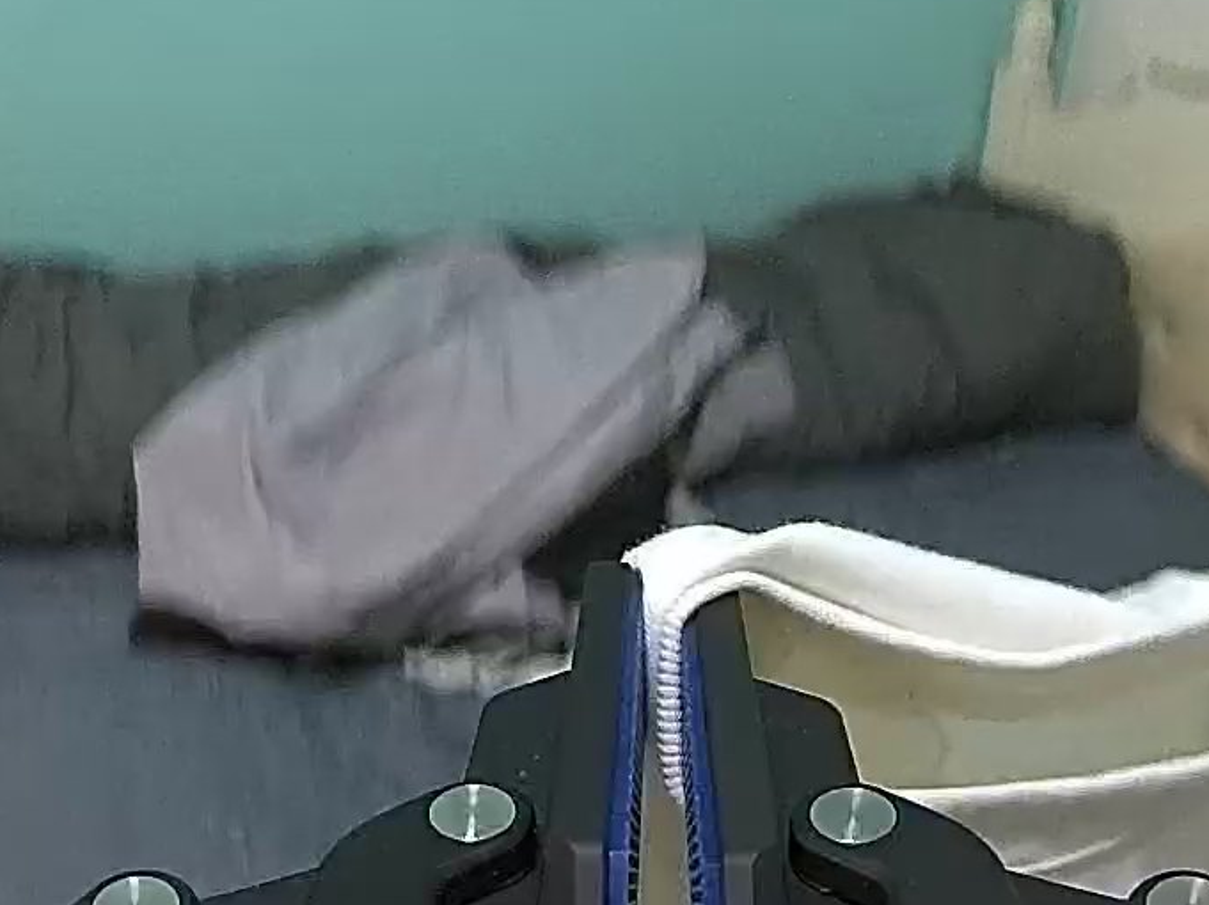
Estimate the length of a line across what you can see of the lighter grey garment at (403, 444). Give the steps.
Actual size ≈ 50.8 cm
Endpoints: (136, 454), (665, 435)
Size in the image = √((665 - 136)² + (454 - 435)²) = 529 px
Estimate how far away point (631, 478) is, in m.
1.02
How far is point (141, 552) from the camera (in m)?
0.89
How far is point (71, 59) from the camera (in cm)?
110.7
